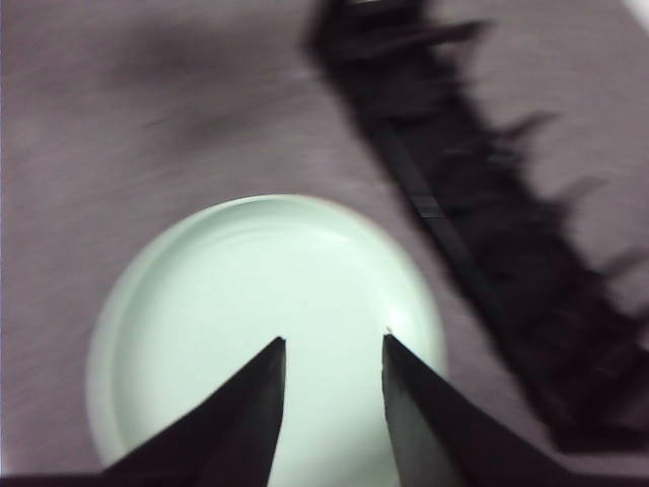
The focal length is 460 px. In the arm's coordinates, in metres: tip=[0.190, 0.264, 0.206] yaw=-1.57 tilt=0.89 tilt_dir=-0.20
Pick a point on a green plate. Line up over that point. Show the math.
Green plate: at (263, 305)
Where the gripper would land: (259, 428)
Gap right in the picture ≈ -0.005 m
Gap up in the picture ≈ 0.076 m
Picture right, in the arm's axes = (cos(yaw), sin(yaw)) = (cos(-1.57), sin(-1.57)) = (0.001, -1.000)
Picture up, in the arm's axes = (-sin(yaw), cos(yaw)) = (1.000, 0.001)
Move = gap right * picture right + gap up * picture up = -0.005 * (0.001, -1.000) + 0.076 * (1.000, 0.001) = (0.076, 0.005) m
Target = tip + move = (0.190, 0.264) + (0.076, 0.005) = (0.266, 0.269) m
Distance to move = sqrt(0.076^2 + 0.005^2) = 0.076 m
Already lined up (within 0.02 m)? 0.076 >= 0.02, so no
